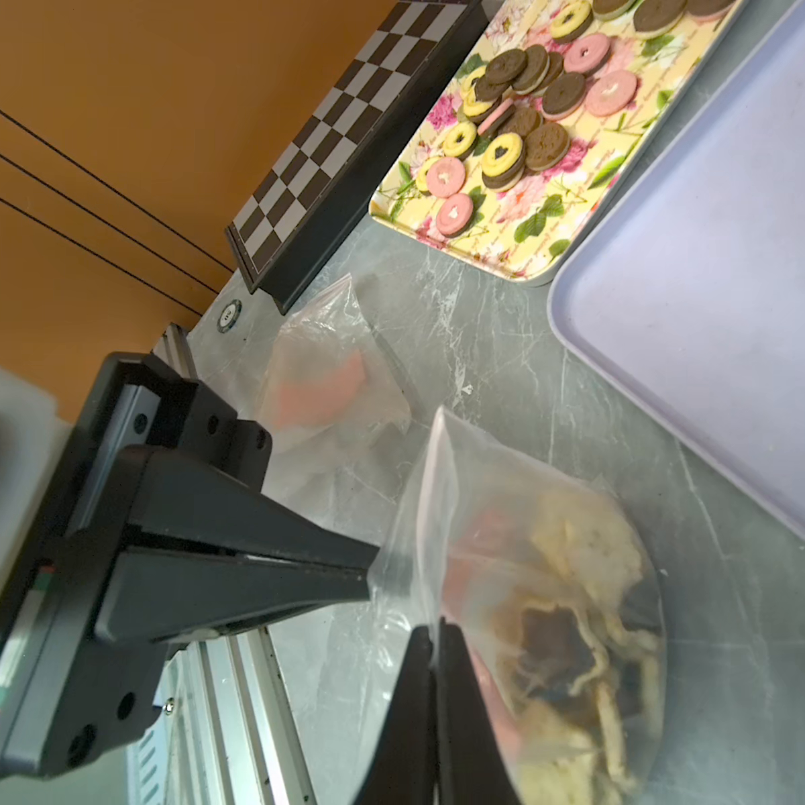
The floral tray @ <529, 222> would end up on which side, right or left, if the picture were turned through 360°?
right
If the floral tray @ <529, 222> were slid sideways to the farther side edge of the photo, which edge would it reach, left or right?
left
